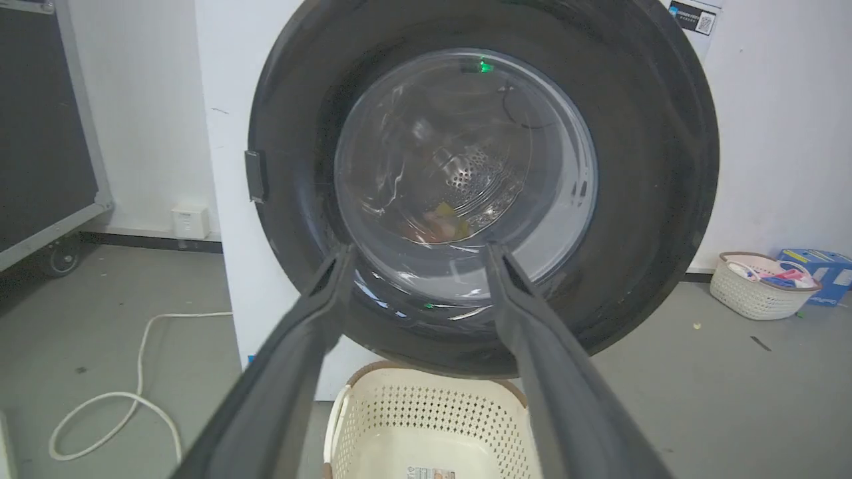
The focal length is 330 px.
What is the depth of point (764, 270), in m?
1.199
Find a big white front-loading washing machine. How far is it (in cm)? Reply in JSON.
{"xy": [436, 127], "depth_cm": 44.1}
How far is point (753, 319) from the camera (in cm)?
106.3
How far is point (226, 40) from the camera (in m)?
0.352
